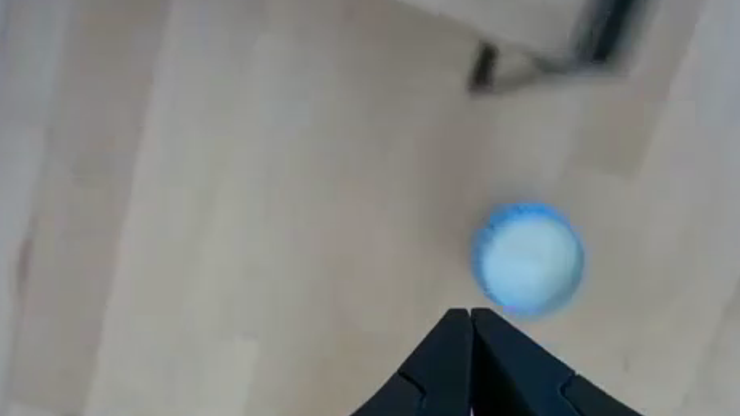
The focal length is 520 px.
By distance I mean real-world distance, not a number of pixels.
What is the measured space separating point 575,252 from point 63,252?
0.30 meters

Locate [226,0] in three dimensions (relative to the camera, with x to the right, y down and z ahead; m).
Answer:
(-0.077, -0.112, 0.297)

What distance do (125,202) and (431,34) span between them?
20.2 cm

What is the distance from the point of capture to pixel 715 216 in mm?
311

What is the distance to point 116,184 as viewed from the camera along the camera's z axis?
0.31 m

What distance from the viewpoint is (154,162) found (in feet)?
1.02

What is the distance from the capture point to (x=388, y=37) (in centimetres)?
29.8

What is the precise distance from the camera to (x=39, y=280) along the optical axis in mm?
324

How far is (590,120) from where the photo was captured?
0.30 metres

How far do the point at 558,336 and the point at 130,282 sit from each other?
0.885ft

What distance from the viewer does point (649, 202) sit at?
0.31 meters

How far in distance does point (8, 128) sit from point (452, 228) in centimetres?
25.8

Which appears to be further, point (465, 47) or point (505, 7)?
point (465, 47)

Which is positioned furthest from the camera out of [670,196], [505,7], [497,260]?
[670,196]

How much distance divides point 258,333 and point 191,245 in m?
0.07

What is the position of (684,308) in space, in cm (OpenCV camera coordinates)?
(20.9, 6.6, 32.1)

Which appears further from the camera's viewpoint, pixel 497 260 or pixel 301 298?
pixel 301 298

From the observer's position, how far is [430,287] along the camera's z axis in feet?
1.05

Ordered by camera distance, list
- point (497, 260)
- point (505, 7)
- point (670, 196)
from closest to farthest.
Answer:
point (505, 7) → point (497, 260) → point (670, 196)

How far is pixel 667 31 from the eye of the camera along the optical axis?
11.56 inches

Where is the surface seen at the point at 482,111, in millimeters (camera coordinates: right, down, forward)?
(67, -57, 303)

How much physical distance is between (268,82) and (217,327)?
0.15 meters

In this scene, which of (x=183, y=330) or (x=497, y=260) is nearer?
(x=497, y=260)
